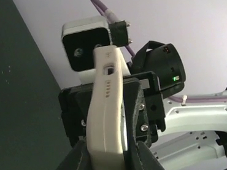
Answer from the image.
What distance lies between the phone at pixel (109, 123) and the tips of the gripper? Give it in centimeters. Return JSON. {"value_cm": 2.3}
